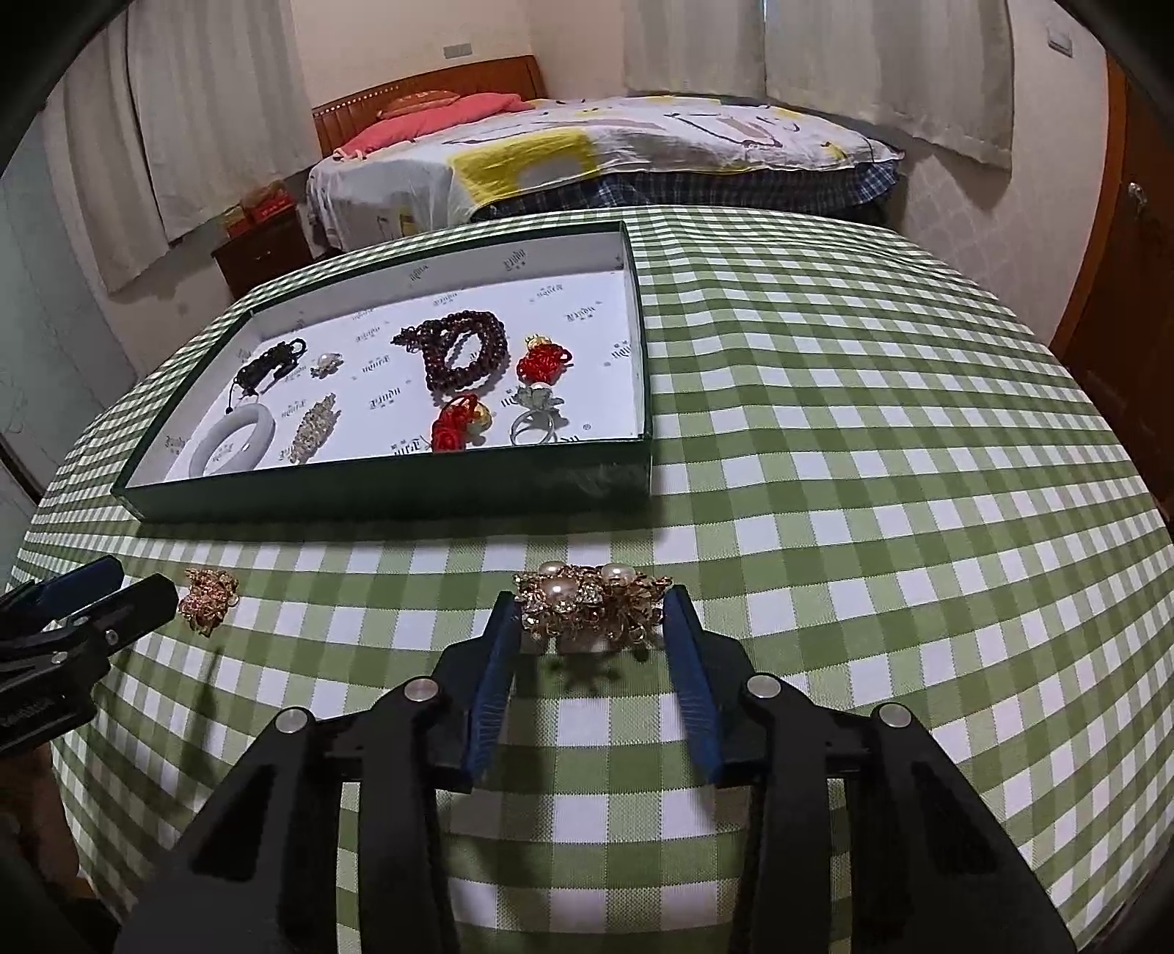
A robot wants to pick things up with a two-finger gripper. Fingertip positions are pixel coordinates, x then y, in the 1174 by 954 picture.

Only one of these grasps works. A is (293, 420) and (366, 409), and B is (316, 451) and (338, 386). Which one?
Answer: A

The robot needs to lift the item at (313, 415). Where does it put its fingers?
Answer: [[290, 429], [358, 413]]

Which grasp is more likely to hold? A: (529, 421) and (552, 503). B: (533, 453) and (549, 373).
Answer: B

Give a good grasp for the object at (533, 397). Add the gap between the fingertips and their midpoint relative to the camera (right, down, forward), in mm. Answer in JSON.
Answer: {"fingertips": [[530, 450], [550, 374]], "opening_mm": 49, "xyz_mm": [-22, -35, 189]}

